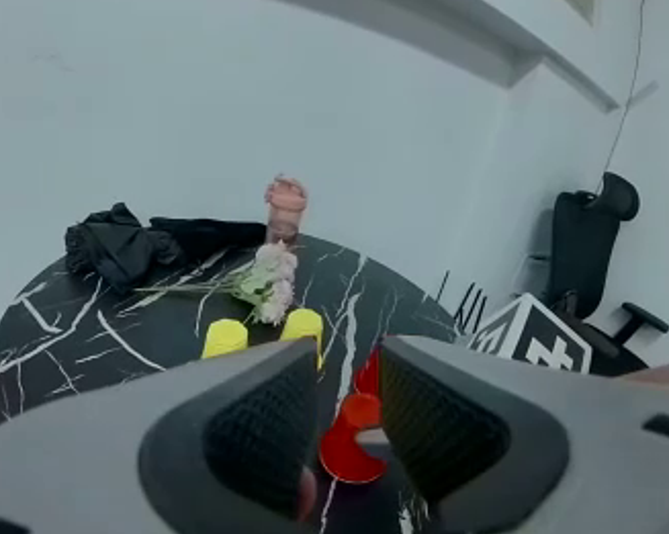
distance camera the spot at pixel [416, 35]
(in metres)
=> 0.704 metres
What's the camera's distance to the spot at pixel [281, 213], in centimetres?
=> 68.2 centimetres
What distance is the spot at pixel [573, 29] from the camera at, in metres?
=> 0.689 metres
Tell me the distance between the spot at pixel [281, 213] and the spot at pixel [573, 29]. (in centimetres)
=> 117.2 centimetres
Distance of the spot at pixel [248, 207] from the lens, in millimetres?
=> 820 millimetres
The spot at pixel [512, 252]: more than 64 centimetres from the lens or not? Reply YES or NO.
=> YES
